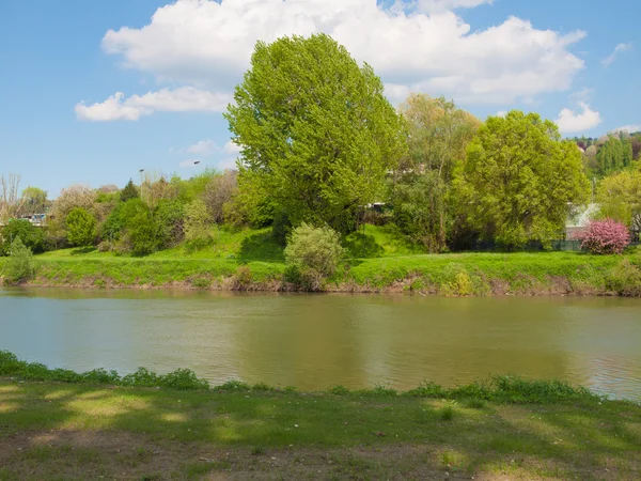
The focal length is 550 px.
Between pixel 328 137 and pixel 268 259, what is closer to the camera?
pixel 328 137

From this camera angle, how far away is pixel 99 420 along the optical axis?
838cm

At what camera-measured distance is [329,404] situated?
9906 mm

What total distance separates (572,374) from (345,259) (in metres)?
28.1

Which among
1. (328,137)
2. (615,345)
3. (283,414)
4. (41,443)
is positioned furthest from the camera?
(328,137)

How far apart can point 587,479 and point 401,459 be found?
2139 mm

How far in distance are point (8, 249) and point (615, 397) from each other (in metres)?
64.8

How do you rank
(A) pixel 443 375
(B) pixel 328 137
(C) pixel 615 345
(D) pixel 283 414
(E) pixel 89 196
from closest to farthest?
(D) pixel 283 414 → (A) pixel 443 375 → (C) pixel 615 345 → (B) pixel 328 137 → (E) pixel 89 196

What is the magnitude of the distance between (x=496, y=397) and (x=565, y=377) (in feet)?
22.0

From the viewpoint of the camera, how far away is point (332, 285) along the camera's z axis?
42188 millimetres

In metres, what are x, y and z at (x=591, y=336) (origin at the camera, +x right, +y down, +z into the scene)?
(11.38, 4.02, 23.06)

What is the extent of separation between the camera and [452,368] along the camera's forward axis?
17484 millimetres

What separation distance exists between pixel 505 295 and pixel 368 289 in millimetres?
9851

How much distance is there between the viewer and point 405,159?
5234 cm

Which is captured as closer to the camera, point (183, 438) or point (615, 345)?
point (183, 438)

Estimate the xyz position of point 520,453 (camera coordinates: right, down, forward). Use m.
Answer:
(2.61, 2.78, 7.16)

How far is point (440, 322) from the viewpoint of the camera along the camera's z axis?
27016 mm

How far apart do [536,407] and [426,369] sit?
760 cm

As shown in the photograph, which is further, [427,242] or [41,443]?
[427,242]

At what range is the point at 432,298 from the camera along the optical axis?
37438 millimetres

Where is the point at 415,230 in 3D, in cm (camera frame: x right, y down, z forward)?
(898, -96, 5216)

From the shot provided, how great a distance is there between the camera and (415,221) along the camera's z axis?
168 feet

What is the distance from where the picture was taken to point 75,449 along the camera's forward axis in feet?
23.4
